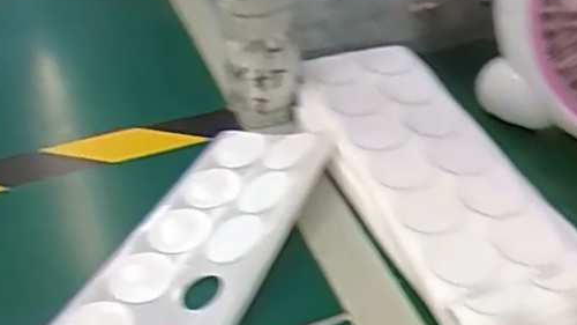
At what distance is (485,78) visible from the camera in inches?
23.68

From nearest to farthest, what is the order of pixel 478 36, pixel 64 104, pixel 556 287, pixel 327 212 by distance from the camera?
pixel 556 287 → pixel 327 212 → pixel 478 36 → pixel 64 104

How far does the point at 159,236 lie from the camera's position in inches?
19.76

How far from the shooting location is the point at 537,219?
45.1 cm

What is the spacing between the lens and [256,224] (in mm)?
480

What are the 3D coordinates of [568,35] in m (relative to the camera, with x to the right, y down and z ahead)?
(0.224, -0.102, 0.544)

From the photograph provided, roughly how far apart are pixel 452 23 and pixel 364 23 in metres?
0.10

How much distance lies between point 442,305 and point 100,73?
96.8cm

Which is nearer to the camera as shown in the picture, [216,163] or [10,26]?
[216,163]

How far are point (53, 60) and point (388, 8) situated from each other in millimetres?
771

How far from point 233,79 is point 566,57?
26.9cm

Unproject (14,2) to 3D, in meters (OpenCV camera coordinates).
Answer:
(-0.420, -0.245, 1.136)

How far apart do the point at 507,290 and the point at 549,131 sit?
0.23 m

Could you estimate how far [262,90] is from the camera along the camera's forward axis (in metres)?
0.57

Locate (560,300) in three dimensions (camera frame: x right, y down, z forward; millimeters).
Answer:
(162, 82, 399)

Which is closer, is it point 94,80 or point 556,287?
point 556,287

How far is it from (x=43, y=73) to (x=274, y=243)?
92.9cm

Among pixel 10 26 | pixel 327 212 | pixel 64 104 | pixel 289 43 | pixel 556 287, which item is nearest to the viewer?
pixel 556 287

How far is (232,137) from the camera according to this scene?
586 millimetres

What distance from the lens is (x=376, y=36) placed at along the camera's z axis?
0.64 meters

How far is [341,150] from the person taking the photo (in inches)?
20.38

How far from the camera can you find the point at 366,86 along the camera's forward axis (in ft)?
1.91
